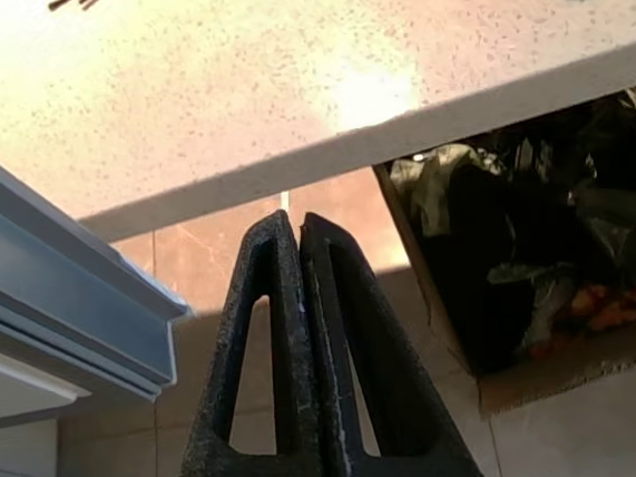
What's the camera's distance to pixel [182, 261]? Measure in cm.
148.7 cm.
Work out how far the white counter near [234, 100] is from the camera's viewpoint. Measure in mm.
467 mm.
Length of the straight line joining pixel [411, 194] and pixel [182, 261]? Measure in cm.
54.7 cm.
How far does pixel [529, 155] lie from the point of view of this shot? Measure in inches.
47.0 in.
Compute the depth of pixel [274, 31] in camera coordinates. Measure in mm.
480 mm.
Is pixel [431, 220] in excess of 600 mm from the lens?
Yes.
